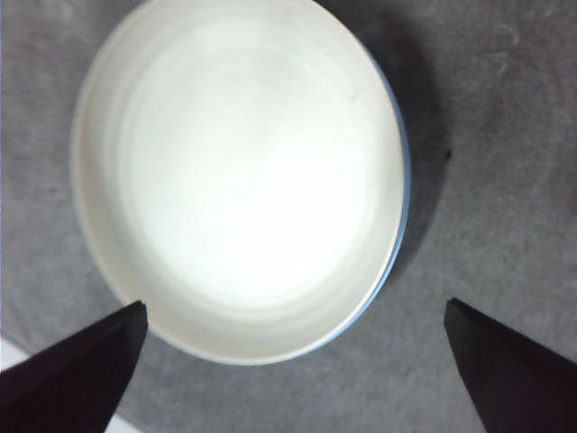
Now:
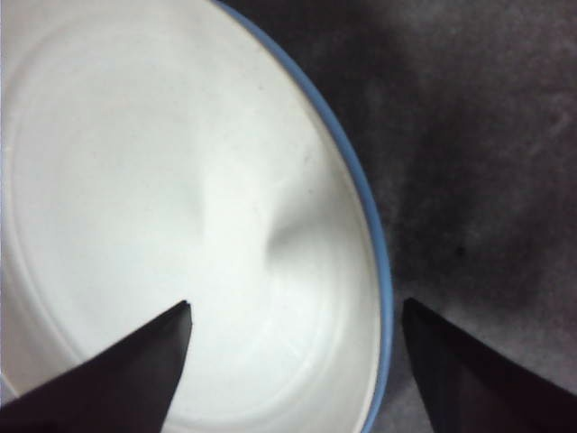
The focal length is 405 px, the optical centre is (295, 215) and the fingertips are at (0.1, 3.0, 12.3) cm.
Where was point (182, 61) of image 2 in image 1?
[275, 42]
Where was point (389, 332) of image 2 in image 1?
[406, 209]
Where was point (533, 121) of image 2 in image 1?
[487, 69]
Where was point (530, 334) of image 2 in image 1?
[493, 201]
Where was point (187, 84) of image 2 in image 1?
[276, 57]
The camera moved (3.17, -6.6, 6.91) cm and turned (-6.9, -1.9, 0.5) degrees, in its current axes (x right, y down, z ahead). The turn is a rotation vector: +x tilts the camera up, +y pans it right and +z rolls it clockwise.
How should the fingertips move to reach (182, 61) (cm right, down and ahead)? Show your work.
In image 1: (275, 42)
Lens distortion: small
With the camera's turn undone = (275, 42) rotated by (6.9, 1.9, -0.5) degrees = (286, -19)
Parallax in x = 286 - 182 = 104 px
Pixels from centre = 286 - 295 = -9 px
Depth = (focal length * move right - pixels from centre * move ahead) / parallax = (405 * 3.17 - (-9) * 6.91) / 104 = (1283.85 - (-62.19)) / 104 = 1346.04 / 104 = 12.9 cm
Right of the camera = (x - centre x) * depth / focal length = (182 - 295) * 12.9 / 405 = -3.6 cm
Down from the camera = (y - centre y) * depth / focal length = (61 - 215) * 12.9 / 405 = -4.9 cm
Offset = (right, down, depth) - fingertips = (-3.6, -4.9, 12.9) - (0.1, 3.0, 12.3) = (-3.7, -7.9, 0.6) cm
Between the fingers? no
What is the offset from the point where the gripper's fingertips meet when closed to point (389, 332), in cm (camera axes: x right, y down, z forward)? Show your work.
In image 1: (406, 209)
Lens distortion: small
With the camera's turn undone = (406, 209) rotated by (6.9, 1.9, -0.5) degrees = (421, 159)
Parallax in y = 159 - 332 = -173 px
Pixels from centre = 159 - 215 = -56 px
Depth = (focal length * move down - pixels from centre * move ahead) / parallax = (405 * (-6.6) - (-56) * 6.91) / (-173) = (-2673 - (-386.96)) / (-173) = -2286.04 / (-173) = 13.2 cm
Right of the camera = (x - centre x) * depth / focal length = (389 - 295) * 13.2 / 405 = 3.1 cm
Down from the camera = (y - centre y) * depth / focal length = (332 - 215) * 13.2 / 405 = 3.8 cm
Offset = (right, down, depth) - fingertips = (3.1, 3.8, 13.2) - (0.1, 3.0, 12.3) = (3.0, 0.8, 0.9) cm
Between the fingers? maybe
